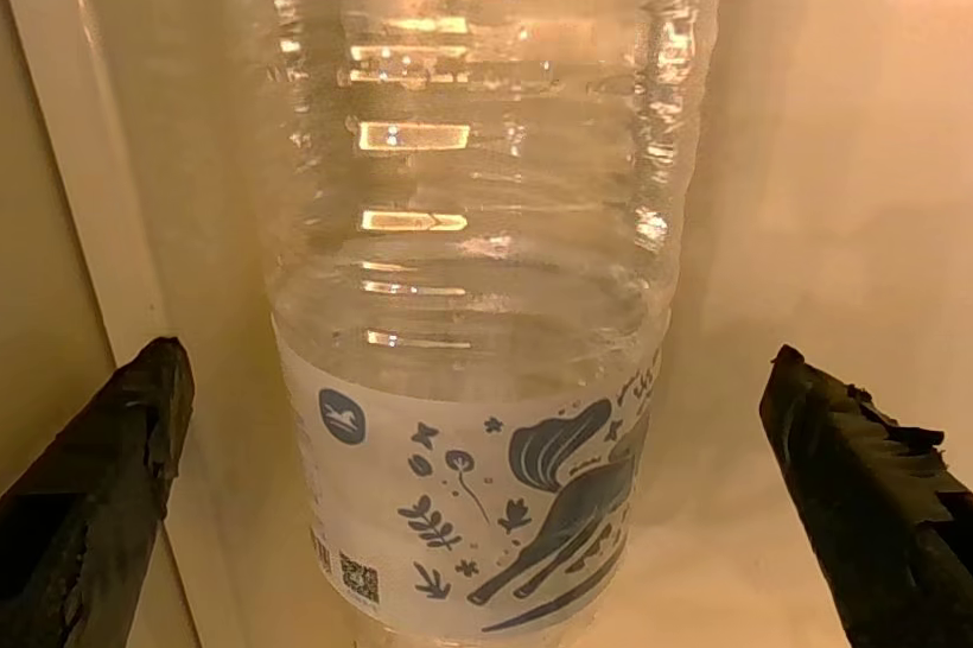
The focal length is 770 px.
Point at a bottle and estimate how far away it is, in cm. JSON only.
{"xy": [477, 341], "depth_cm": 11.8}
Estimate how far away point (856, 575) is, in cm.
9.5
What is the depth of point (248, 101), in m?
0.129
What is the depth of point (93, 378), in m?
0.124
